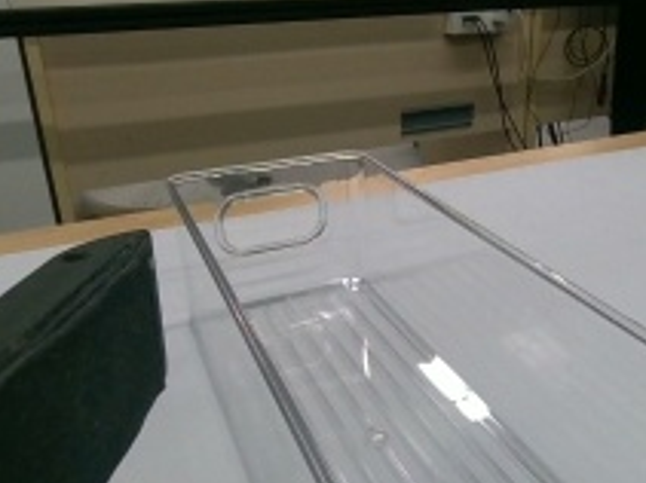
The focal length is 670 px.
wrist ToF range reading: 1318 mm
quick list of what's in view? clear plastic bin, dark gripper finger, white tabletop with wood-coloured edge, cables in the background
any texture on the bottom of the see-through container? Yes, it has raised parallel ridges running along its length.
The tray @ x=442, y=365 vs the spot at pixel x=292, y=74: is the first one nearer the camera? Yes
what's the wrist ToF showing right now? The wrist ToF reads 1318 mm.
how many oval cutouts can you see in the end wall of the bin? just one
